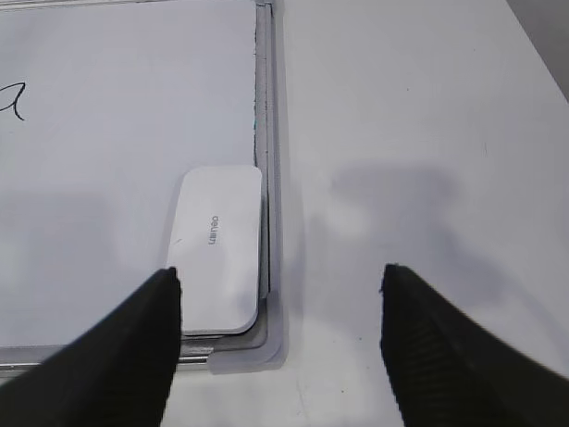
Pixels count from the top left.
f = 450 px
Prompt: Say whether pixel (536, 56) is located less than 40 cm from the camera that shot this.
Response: No

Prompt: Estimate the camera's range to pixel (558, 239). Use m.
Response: 0.352 m

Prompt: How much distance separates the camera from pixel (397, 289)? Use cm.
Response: 10.6 cm

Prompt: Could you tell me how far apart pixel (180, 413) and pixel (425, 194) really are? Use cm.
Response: 24.8 cm

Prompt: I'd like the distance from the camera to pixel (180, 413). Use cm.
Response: 29.6 cm

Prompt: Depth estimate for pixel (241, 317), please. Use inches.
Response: 11.3 in

